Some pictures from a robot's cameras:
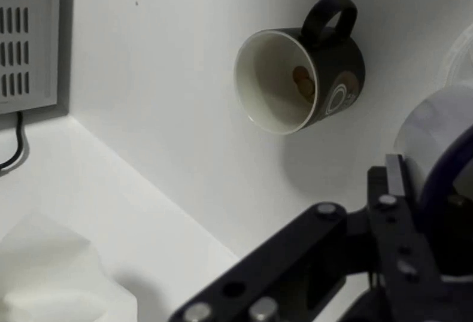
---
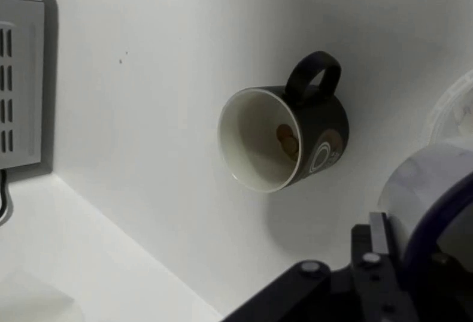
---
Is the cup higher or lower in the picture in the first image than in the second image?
higher

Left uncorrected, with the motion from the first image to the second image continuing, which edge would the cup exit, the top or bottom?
bottom

